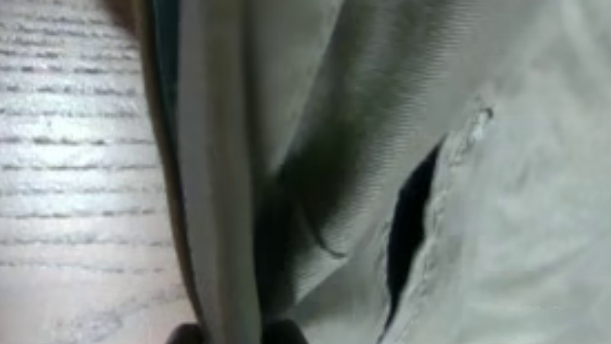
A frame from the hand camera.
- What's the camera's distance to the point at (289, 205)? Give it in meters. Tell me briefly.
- The point at (289, 205) lies at roughly 0.17 meters from the camera.
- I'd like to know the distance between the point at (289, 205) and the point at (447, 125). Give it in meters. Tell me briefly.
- From the point at (289, 205) to the point at (447, 125) it is 0.05 meters.
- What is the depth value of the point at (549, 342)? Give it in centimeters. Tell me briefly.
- In this image, the depth of the point at (549, 342) is roughly 29 centimeters.
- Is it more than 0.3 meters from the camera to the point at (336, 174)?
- No.
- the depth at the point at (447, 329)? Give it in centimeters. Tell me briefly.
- The camera is separated from the point at (447, 329) by 25 centimeters.
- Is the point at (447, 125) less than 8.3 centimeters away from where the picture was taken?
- No.
